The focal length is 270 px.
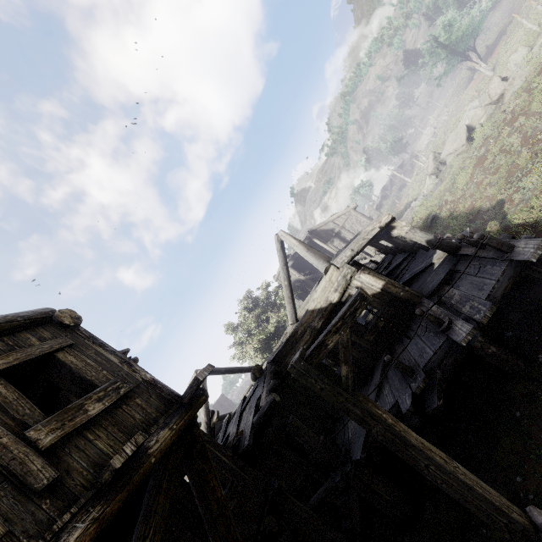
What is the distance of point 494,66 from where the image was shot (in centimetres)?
3456

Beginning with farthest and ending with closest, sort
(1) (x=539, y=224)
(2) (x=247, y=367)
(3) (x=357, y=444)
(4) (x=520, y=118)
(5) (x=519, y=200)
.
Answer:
(2) (x=247, y=367) > (4) (x=520, y=118) > (5) (x=519, y=200) > (1) (x=539, y=224) > (3) (x=357, y=444)

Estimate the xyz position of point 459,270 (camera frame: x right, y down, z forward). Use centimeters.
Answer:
(568, -1, 817)

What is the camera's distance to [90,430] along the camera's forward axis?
339cm

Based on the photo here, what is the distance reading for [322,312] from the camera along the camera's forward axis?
31.5ft

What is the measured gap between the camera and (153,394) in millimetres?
4371

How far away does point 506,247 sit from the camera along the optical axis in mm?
6223

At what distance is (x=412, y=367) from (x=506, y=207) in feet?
28.4

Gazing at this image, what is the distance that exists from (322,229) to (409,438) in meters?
30.9

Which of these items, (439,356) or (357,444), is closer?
(439,356)

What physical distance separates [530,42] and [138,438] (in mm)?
35026

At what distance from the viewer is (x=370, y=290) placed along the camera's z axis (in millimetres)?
9211

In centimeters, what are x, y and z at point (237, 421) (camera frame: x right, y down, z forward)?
(-115, 516, 930)

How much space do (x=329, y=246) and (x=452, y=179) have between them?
53.1 ft

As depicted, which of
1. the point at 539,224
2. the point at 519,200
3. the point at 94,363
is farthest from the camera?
the point at 519,200

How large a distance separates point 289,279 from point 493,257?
25.9 feet

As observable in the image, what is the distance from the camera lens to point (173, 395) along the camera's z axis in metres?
4.47

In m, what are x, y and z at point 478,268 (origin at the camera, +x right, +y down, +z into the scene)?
(5.51, -0.06, 7.19)

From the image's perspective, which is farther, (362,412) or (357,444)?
(357,444)

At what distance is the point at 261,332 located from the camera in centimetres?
2742

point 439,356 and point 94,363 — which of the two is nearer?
point 94,363

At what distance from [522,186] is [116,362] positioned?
48.6 ft

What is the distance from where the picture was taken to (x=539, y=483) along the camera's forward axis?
15.9 feet
